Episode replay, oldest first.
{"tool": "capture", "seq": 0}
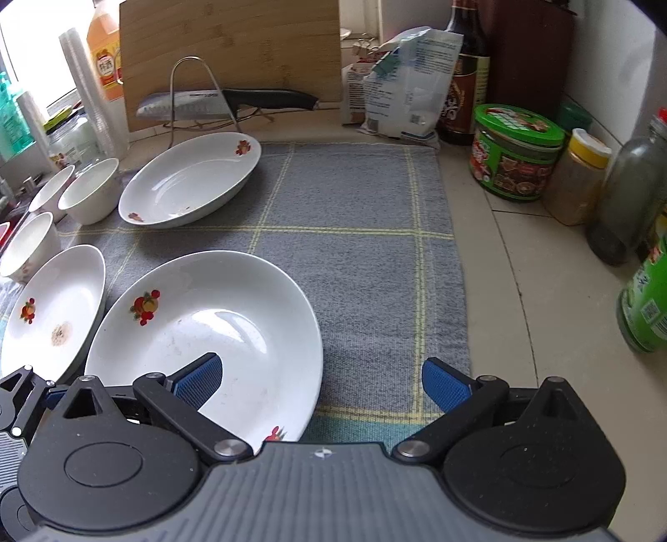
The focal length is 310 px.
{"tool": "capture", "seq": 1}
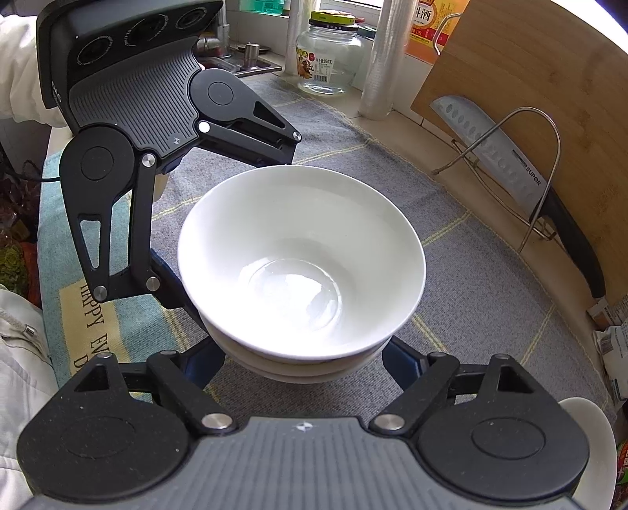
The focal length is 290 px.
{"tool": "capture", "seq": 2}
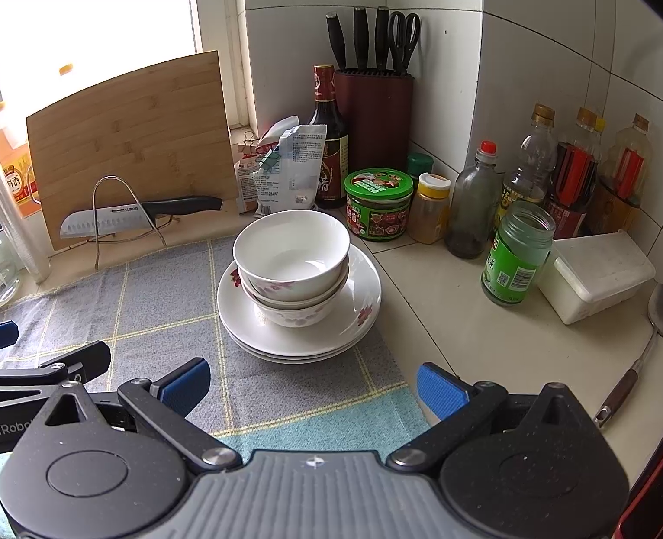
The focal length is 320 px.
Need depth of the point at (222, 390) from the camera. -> 300 mm
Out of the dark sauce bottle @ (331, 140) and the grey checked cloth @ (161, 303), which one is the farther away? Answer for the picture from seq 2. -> the dark sauce bottle
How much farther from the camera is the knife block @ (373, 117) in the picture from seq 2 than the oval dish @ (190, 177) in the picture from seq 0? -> 125 mm
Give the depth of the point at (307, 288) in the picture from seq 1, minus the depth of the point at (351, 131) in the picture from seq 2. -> -339 mm
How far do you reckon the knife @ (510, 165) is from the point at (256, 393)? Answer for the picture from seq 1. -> 322 mm
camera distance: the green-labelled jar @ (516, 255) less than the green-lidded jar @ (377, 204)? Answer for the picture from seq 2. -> yes
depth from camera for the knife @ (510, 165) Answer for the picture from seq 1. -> 242 mm
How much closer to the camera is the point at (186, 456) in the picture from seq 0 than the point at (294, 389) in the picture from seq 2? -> 253 mm
